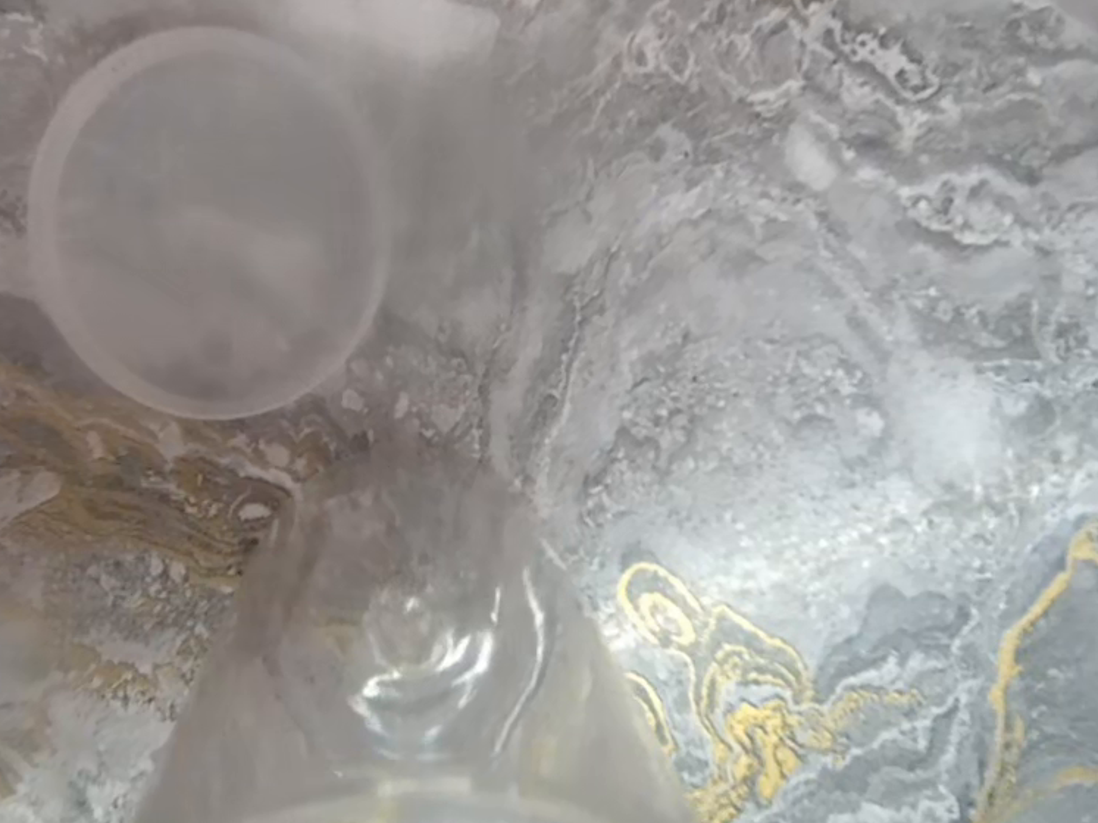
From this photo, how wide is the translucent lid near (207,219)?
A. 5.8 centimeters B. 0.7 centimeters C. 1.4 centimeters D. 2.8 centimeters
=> A
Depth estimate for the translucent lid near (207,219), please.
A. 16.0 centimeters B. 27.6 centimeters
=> A
